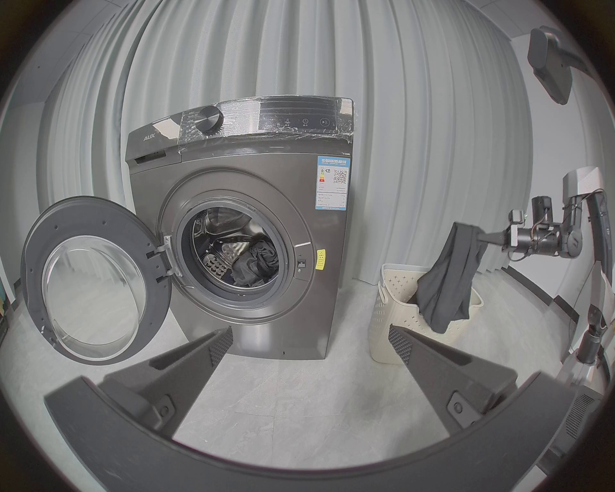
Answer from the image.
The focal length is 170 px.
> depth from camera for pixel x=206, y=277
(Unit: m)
0.497 m.
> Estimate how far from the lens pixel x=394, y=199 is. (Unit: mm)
838 mm.
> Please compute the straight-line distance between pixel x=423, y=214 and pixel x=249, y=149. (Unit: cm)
109.1 cm.
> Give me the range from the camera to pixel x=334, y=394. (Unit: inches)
18.5 in.
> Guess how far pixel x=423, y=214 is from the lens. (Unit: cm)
94.5 cm.
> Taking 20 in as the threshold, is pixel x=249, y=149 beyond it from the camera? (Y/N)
N.
